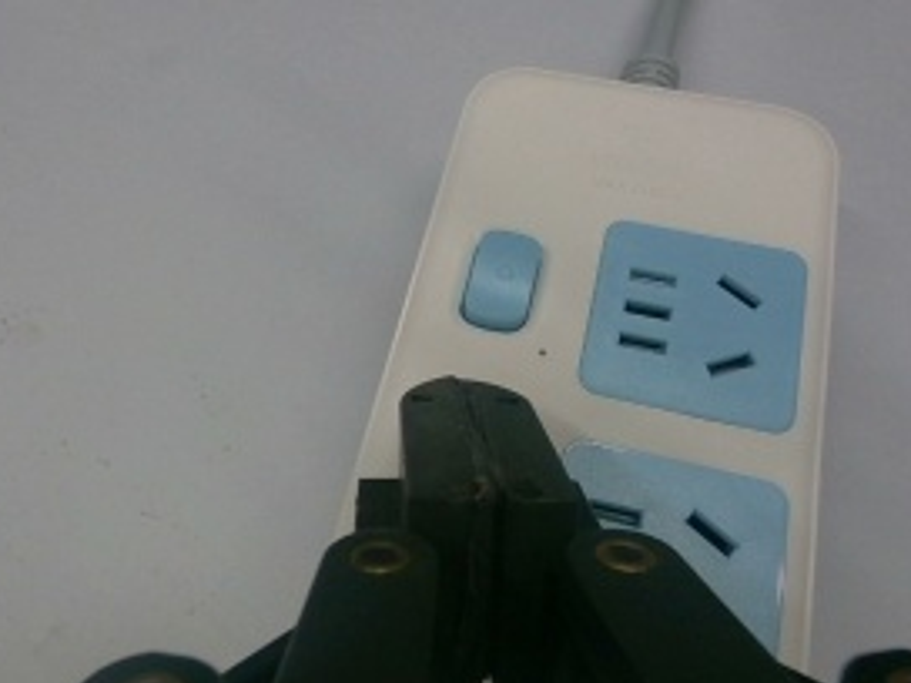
- If a curtain were drawn across the photo starting from the right edge, would the white power strip be hidden before the centre is?
= yes
- If this photo were printed across a two-page spread, which page would the white power strip be on, right or left?
= right
